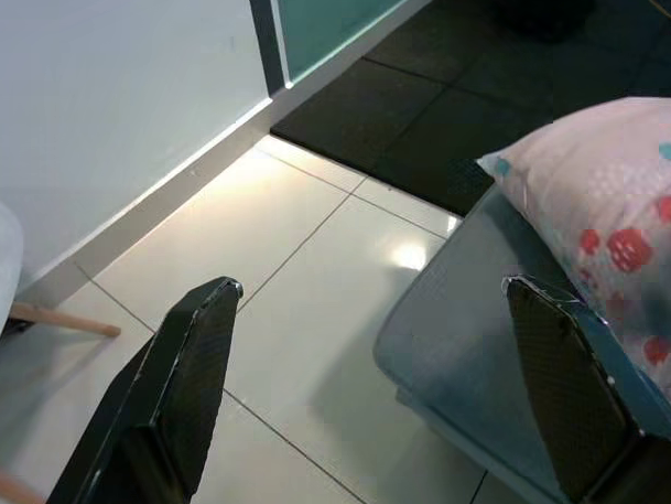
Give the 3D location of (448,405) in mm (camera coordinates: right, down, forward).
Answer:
(115, 154, 454)

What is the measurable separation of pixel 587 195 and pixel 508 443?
0.251 m

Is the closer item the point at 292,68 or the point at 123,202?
the point at 123,202

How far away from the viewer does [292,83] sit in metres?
1.303

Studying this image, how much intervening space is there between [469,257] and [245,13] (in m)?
0.860

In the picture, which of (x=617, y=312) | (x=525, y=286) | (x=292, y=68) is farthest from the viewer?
(x=292, y=68)

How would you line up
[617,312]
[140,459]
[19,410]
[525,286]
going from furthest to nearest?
[19,410] > [617,312] > [525,286] > [140,459]

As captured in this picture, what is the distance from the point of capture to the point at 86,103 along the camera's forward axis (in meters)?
0.854

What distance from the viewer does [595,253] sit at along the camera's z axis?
1.319 feet

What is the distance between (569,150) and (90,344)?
91.6cm

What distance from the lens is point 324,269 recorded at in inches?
39.42

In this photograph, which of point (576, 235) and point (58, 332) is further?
point (58, 332)

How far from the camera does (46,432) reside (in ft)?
2.703

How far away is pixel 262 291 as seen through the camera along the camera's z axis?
97.9cm

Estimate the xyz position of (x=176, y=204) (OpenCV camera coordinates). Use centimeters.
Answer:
(-39.7, -12.0, 114.2)

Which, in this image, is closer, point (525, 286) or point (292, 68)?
point (525, 286)

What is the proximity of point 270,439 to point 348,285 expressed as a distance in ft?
1.120

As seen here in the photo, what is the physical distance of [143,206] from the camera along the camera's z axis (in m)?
1.063

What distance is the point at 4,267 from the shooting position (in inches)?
22.64

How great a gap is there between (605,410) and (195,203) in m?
1.164

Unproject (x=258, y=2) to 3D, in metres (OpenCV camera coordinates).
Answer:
(-0.185, -0.598, 1.076)

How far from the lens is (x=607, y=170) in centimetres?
42.8

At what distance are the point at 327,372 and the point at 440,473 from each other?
0.863ft
